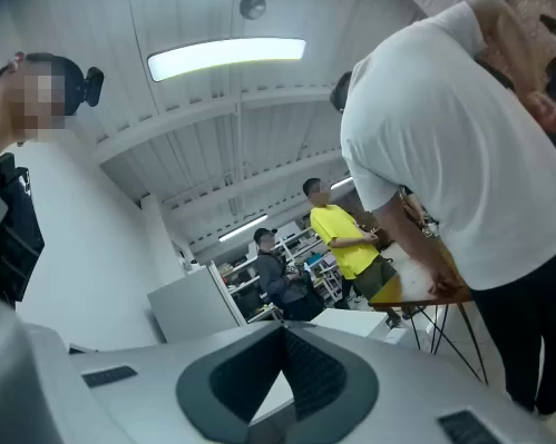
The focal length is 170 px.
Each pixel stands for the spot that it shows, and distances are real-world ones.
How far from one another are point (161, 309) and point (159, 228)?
1153 mm

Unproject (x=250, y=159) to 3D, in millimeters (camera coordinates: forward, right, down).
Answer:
(2500, -423, -953)

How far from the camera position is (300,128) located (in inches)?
95.38

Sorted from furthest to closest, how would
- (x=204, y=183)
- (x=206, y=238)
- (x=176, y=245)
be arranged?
(x=206, y=238) > (x=204, y=183) > (x=176, y=245)

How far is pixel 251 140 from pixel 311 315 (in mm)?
2262

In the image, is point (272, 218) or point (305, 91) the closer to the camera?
point (305, 91)

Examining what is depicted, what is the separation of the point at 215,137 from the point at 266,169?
45.92 inches

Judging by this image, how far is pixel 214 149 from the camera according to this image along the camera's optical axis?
2040 millimetres

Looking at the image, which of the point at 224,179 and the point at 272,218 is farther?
the point at 272,218

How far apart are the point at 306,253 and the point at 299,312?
2.483m

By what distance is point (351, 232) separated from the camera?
4.207 feet

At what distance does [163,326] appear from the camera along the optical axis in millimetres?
876

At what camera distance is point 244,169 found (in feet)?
8.611

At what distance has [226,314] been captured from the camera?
104.3cm

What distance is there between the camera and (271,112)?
194.1cm

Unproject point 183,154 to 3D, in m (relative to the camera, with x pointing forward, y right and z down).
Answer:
(1.829, -1.129, -0.830)

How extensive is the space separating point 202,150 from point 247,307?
2602 mm

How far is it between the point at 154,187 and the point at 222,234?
187.4 centimetres

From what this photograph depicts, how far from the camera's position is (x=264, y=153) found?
252.4 centimetres

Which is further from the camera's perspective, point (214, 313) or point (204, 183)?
point (204, 183)

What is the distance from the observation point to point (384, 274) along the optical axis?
1.183 m

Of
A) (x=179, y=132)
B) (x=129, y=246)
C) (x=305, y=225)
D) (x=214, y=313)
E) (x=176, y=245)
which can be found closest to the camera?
(x=214, y=313)

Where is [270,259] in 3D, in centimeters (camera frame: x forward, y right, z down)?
(167.0, -8.0, 38.3)
